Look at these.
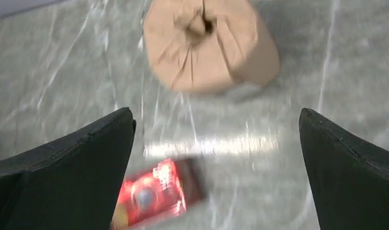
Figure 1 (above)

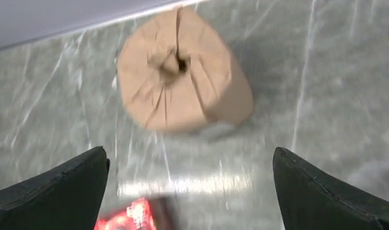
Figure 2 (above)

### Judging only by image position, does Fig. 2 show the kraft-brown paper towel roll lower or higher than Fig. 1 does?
Lower.

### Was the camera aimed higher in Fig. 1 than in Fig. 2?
No.

